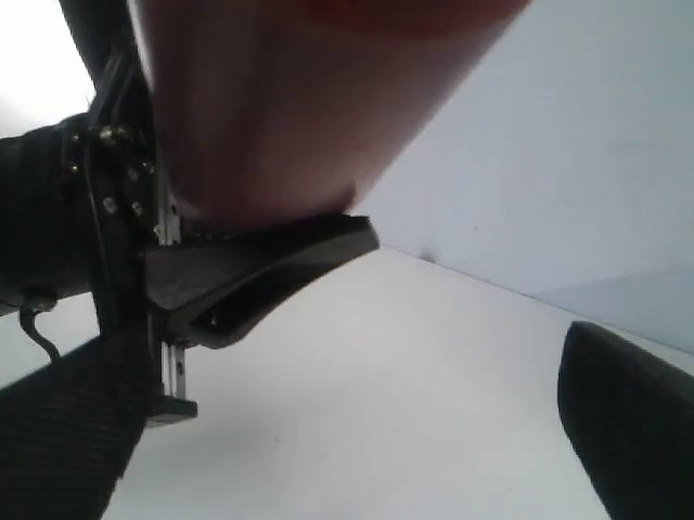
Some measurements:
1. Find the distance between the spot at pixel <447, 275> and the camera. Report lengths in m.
0.616m
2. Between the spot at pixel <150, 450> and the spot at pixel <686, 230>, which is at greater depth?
the spot at pixel <686, 230>
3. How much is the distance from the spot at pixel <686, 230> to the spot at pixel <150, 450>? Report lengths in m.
0.385m
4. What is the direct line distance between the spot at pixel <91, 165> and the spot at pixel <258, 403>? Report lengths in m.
0.317m
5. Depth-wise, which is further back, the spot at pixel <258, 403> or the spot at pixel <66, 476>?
the spot at pixel <258, 403>
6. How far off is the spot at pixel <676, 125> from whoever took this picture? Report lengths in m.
0.349m
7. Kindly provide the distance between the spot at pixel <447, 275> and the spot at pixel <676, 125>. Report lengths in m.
0.307m
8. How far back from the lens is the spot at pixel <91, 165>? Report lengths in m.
0.155m
